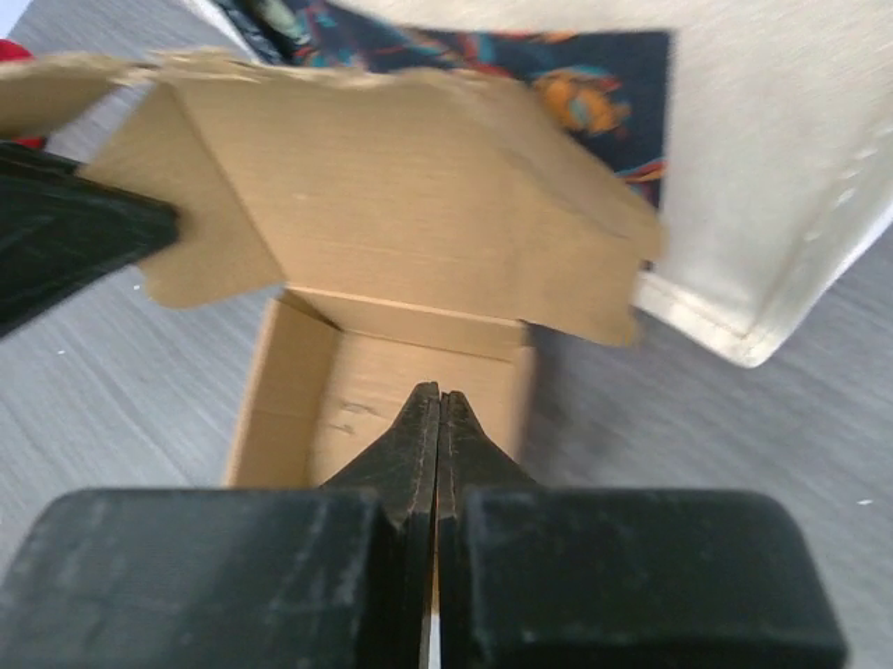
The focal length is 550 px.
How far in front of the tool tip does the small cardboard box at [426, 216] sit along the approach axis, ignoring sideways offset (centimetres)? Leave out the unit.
5.5
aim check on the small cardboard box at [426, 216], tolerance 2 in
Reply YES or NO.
YES.
